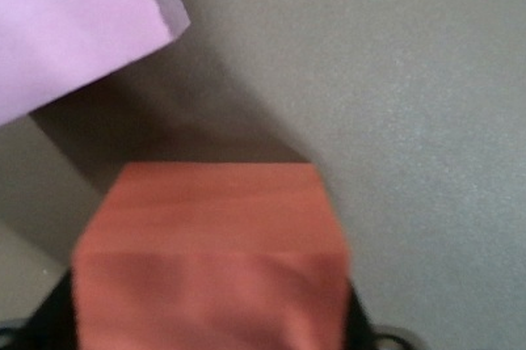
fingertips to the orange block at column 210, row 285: 2.4 in.
